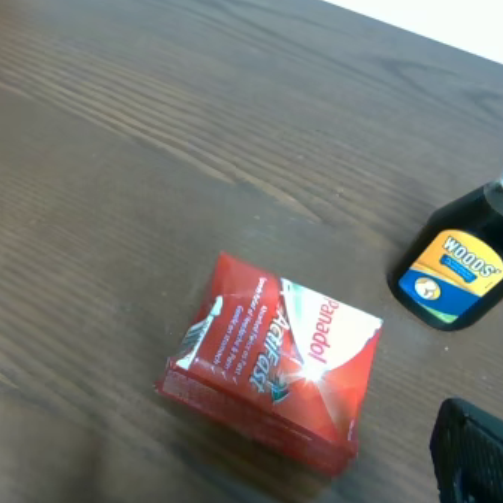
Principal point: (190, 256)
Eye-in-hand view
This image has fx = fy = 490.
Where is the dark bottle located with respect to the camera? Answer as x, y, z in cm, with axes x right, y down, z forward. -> (13.4, 0.3, 23.4)
